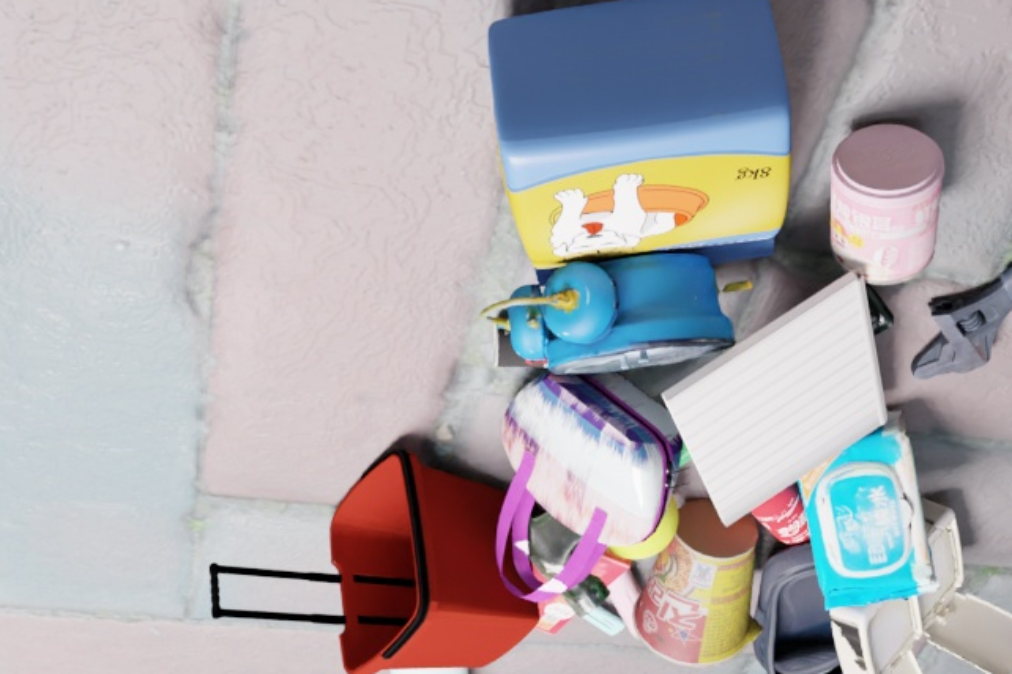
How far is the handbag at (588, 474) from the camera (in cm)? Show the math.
Endpoints: (550, 374), (550, 601)
Physical span: about 15.8 cm
Apparent span = 601 - 374 = 227 px
Focal length: about 1450 px
Depth = focal length * physical span / apparent span = 1450 * 15.8 / 227 = 100.9 cm
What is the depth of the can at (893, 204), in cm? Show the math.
Endpoints: (886, 123), (886, 286)
Physical span: about 10.0 cm
Apparent span = 286 - 123 = 163 px
Depth = focal length * physical span / apparent span = 1450 * 10.0 / 163 = 89.0 cm
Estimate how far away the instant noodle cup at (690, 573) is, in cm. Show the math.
Endpoints: (696, 499), (696, 665)
Physical span: about 13.4 cm
Apparent span = 665 - 499 = 166 px
Depth = focal length * physical span / apparent span = 1450 * 13.4 / 166 = 117.0 cm
